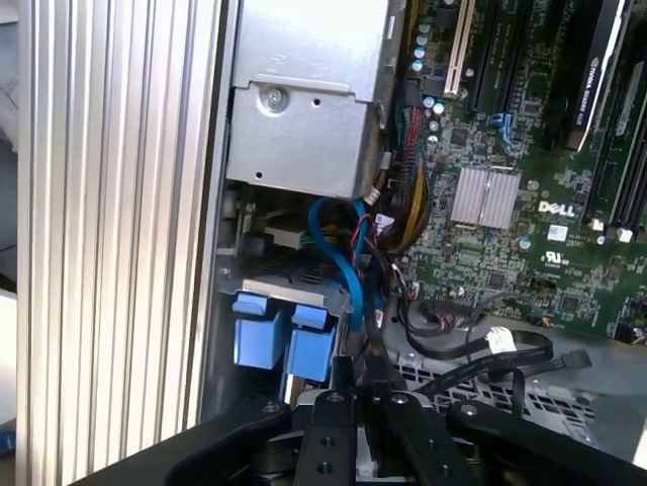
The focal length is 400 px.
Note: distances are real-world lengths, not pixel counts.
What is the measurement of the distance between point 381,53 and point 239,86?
66 millimetres

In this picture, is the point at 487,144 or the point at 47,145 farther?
the point at 47,145

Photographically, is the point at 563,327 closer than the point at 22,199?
Yes

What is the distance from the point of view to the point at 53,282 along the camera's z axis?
16.43 inches

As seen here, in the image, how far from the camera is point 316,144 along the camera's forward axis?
0.183 meters

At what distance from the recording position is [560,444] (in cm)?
9.0

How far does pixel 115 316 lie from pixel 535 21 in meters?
0.454

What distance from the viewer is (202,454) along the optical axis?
89mm

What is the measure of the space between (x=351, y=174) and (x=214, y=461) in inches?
5.05

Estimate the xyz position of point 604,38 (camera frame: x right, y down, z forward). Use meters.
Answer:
(0.155, -0.116, 0.220)

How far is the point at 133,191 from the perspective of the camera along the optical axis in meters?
0.384

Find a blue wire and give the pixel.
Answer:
(344, 259)

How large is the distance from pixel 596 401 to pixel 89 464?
1.680 feet

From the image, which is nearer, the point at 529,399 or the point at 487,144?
the point at 487,144

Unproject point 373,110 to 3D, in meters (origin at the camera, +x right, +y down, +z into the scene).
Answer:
(0.023, -0.065, 0.190)

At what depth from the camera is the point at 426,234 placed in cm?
32.1

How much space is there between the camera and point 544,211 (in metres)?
0.303

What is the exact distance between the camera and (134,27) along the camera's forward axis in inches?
14.08
